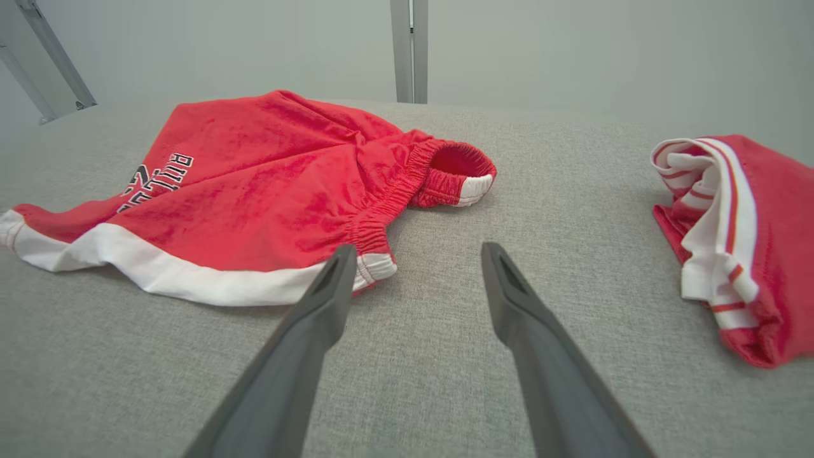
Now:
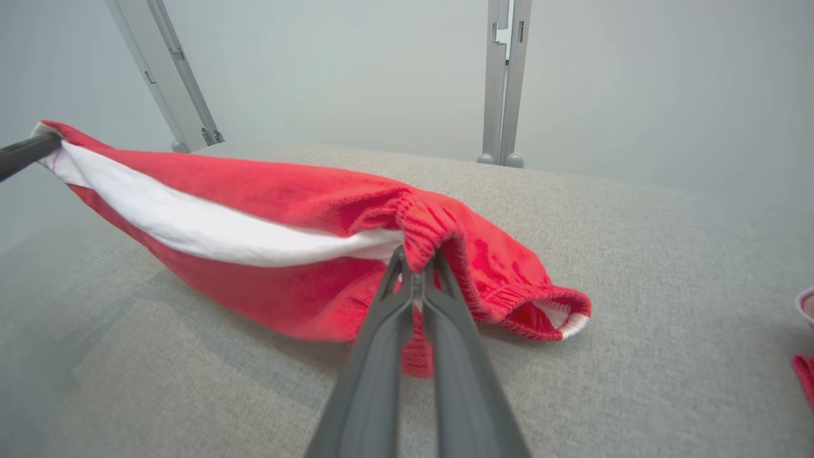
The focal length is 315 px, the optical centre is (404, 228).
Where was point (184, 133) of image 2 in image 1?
[53, 107]
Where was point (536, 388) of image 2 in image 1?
[443, 256]
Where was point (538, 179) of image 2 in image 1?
[445, 109]
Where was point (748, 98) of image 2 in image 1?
[619, 40]
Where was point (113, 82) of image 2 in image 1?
out of view
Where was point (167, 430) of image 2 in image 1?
[50, 366]
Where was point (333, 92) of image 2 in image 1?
[232, 48]
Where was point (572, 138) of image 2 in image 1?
[478, 87]
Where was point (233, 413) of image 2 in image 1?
[127, 333]
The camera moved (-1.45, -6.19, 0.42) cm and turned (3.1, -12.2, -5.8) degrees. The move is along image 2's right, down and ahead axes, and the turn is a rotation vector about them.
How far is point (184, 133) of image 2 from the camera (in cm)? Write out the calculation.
Same point in image 1: (53, 107)
Lens distortion: too large to triangulate
Estimated depth ≈ 107.0 cm
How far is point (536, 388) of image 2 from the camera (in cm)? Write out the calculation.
Same point in image 1: (443, 256)
Lens distortion: small
Without the rotation = (443, 256) rotated by (-3.1, 12.2, 5.8) degrees = (510, 283)
Shift in y = 283 − 388 = -105 px
Pixels from centre = 283 − 228 = 55 px
Depth = (focal length × move down − pixels from centre × move ahead) ÷ shift = (315 × (-6.19) − 55 × 0.42) ÷ (-105) = (-1949.85 − 23.1) ÷ (-105) = -1972.95 ÷ (-105) = 18.8 cm
